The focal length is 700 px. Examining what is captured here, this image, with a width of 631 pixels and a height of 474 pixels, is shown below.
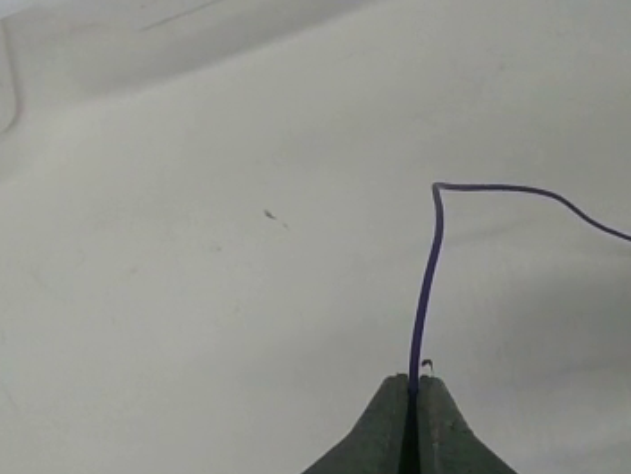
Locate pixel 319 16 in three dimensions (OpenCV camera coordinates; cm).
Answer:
(0.3, -11.0, 37.1)

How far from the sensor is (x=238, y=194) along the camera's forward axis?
0.374 metres

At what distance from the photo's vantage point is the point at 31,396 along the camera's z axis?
40.6cm

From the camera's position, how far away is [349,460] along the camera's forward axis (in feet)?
0.311

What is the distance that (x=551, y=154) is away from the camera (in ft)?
1.037

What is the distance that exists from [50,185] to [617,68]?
307mm

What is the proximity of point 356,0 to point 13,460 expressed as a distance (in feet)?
1.016

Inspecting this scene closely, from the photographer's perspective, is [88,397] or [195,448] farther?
[88,397]

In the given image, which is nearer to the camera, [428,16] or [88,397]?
[428,16]

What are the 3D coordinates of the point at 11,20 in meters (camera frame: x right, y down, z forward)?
(-0.171, -0.122, 0.443)

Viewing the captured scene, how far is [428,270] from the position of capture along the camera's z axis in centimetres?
33.0

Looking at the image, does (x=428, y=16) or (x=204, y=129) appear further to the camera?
(x=204, y=129)

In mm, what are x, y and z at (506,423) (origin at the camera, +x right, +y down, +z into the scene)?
(87, 84, 305)

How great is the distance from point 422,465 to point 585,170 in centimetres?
24.9

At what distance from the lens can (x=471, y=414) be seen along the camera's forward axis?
0.312 m

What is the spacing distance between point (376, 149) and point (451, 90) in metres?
0.046

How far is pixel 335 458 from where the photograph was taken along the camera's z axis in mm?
96

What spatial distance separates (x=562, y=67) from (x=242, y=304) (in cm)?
19.4

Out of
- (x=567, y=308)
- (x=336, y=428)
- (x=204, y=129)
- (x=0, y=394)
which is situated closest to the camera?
(x=567, y=308)

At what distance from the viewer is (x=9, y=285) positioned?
42.2 centimetres

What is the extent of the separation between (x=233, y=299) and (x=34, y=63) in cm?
18.5

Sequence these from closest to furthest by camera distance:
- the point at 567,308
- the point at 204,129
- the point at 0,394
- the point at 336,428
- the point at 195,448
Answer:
the point at 567,308 → the point at 336,428 → the point at 195,448 → the point at 204,129 → the point at 0,394

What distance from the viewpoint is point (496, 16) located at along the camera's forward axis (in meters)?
0.336
